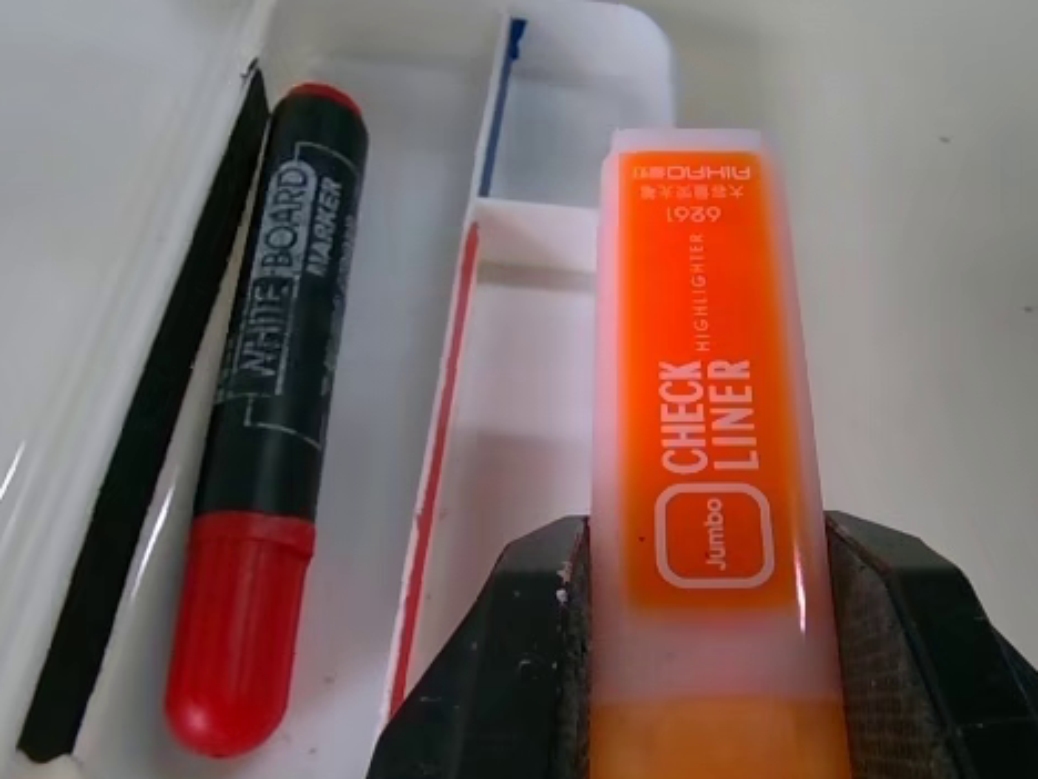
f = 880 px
For the red marker at (x=276, y=411), the width is 0.017 metres.
The nearer to the camera, of the red marker at (x=276, y=411) and the orange highlighter at (x=701, y=451), is the orange highlighter.
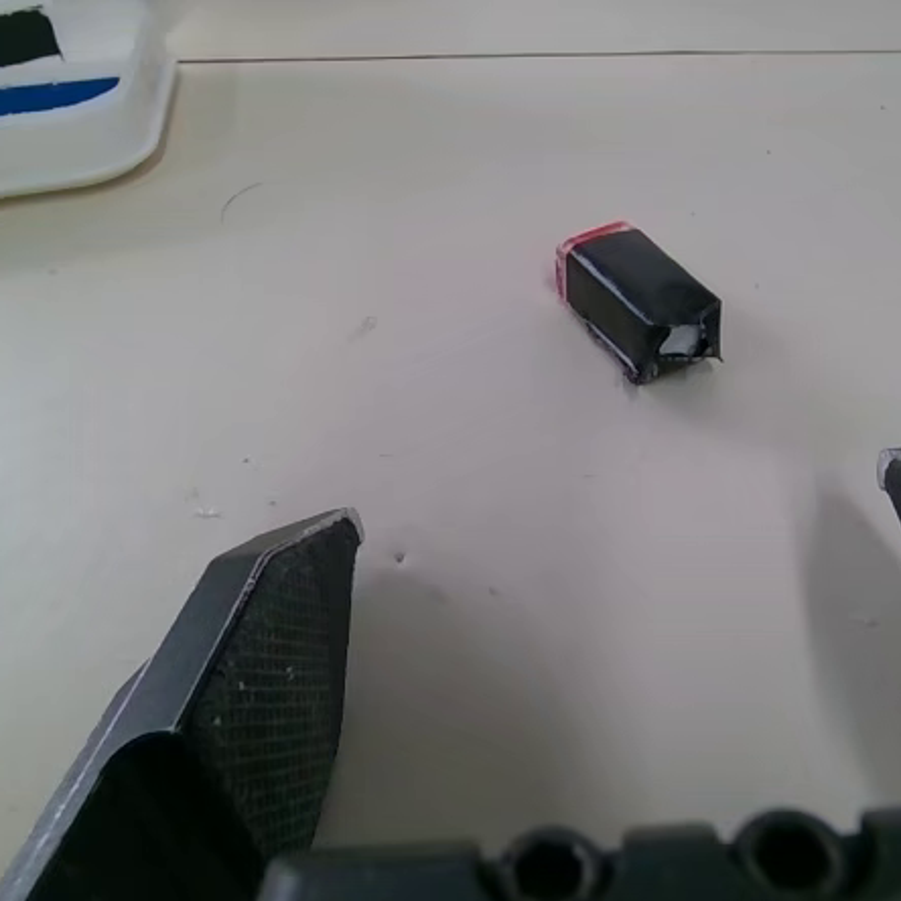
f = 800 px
For the small black block at (x=640, y=299), the width is 0.018 metres.
